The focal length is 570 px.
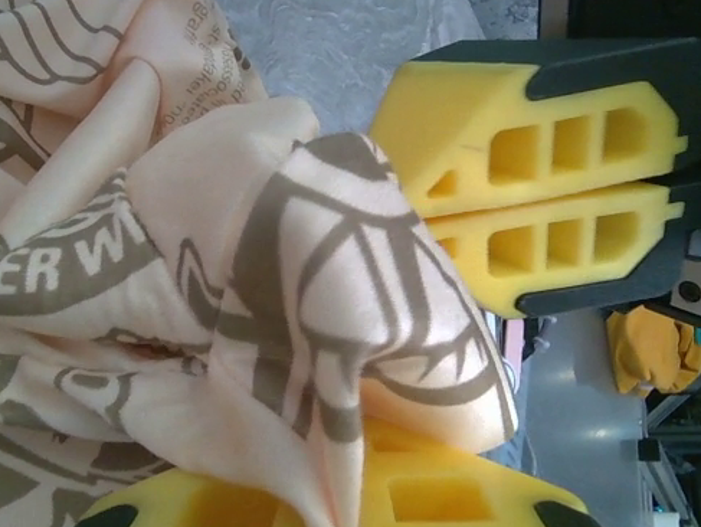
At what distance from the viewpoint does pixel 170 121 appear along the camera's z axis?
171mm

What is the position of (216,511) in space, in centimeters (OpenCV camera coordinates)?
(-1.6, 3.0, 7.0)

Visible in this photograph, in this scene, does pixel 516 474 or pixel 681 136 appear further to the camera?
pixel 681 136

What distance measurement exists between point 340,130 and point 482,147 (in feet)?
0.707

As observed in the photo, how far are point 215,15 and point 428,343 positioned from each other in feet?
0.509

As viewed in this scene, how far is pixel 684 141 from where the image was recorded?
0.114m

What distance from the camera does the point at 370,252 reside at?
0.063 metres

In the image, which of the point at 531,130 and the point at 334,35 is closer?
the point at 531,130

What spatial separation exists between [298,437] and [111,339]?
0.140 ft

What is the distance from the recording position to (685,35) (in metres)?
0.122

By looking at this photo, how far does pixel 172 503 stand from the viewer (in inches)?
2.57

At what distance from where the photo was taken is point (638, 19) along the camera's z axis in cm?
13.1

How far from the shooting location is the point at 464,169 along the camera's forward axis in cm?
10.1

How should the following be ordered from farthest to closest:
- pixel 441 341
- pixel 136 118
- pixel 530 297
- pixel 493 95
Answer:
pixel 136 118 > pixel 530 297 > pixel 493 95 > pixel 441 341

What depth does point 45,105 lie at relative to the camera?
0.148 meters

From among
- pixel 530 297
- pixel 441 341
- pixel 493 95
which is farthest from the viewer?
pixel 530 297

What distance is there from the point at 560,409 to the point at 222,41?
0.480 m

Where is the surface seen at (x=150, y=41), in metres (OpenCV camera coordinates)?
(-0.058, -0.065, 0.158)

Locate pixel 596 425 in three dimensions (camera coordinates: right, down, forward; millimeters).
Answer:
(269, 177, 637)

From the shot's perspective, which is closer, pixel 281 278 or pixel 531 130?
pixel 281 278

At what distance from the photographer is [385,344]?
0.061 meters

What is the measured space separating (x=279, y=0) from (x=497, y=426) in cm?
26.5
